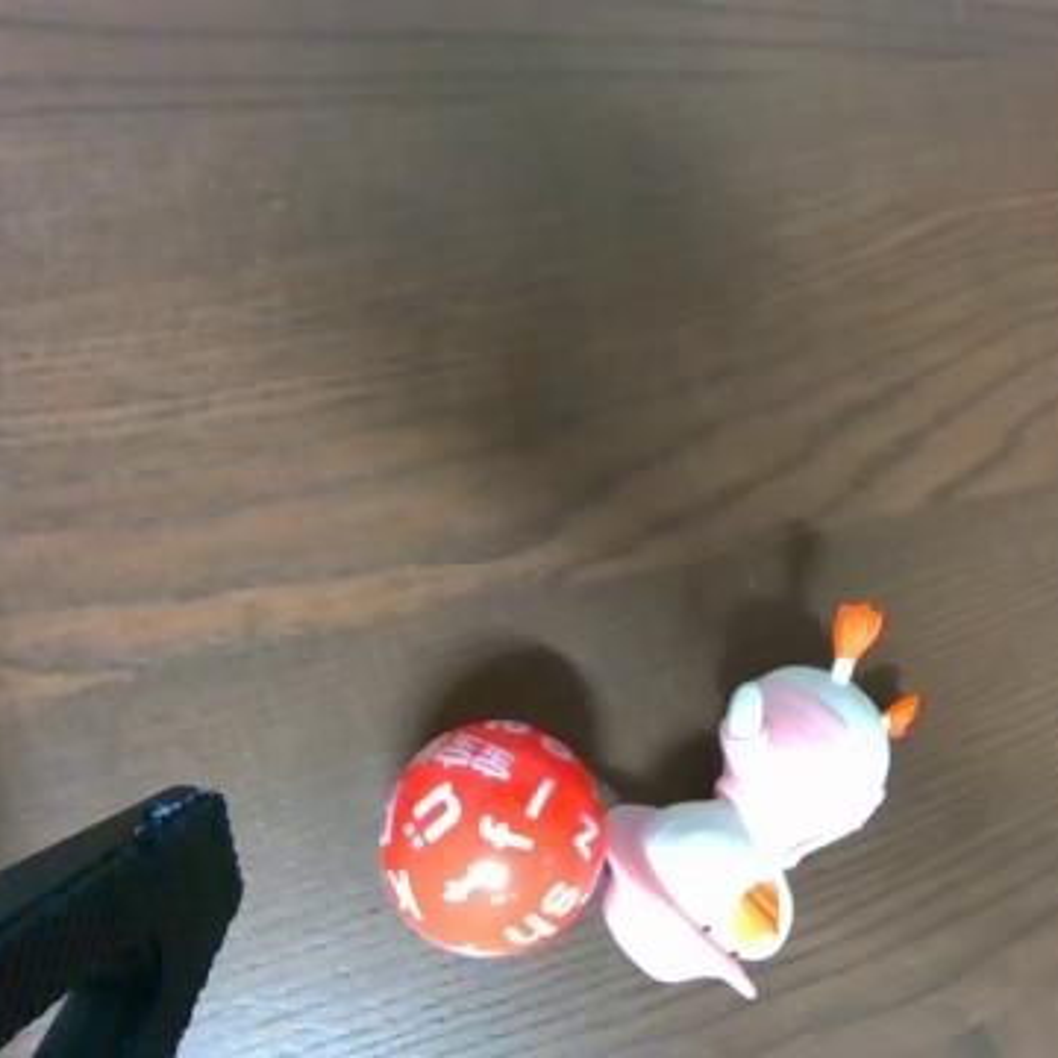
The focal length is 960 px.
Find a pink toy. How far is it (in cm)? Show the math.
Location: (700, 853)
Edges: (641, 966), (873, 608)
Apparent size = sqrt((873 - 641)^2 + (966 - 608)^2) = 427 px
Real size: about 12.7 cm
Depth = focal length * real size / apparent size = 960 * 12.7 / 427 = 28.6 cm
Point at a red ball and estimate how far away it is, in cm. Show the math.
Location: (492, 841)
Edges: (492, 721), (492, 953)
Apparent size = 953 - 721 = 232 px
Real size: about 6.1 cm
Depth = focal length * real size / apparent size = 960 * 6.1 / 232 = 25.2 cm
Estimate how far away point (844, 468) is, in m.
0.363
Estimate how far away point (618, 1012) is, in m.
0.305
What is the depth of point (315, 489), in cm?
31.9
